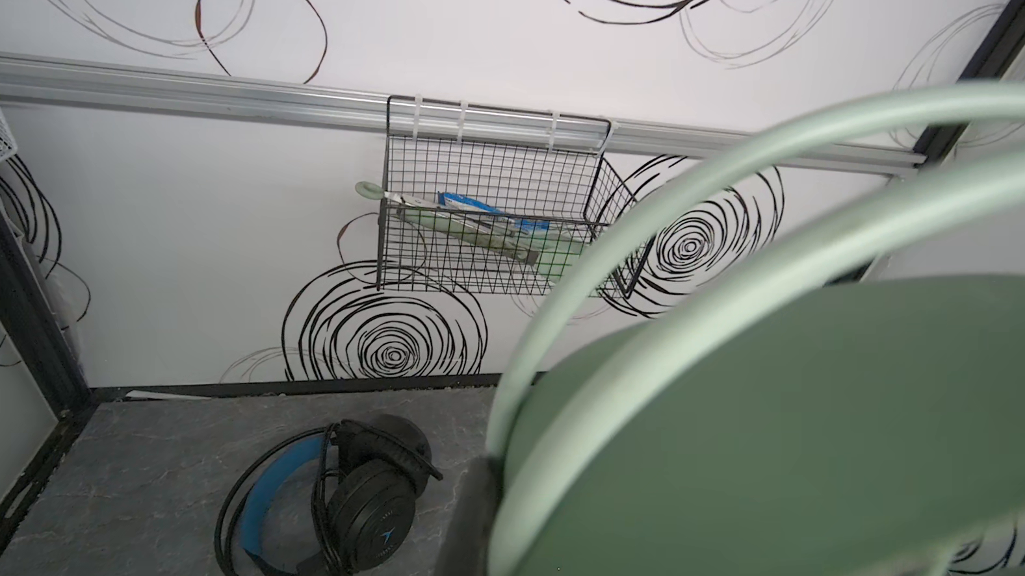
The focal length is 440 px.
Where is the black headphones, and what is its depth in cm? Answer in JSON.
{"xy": [364, 519], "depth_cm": 44.4}
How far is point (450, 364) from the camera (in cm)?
74.1
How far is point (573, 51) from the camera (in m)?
0.505
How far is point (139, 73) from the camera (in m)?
0.424
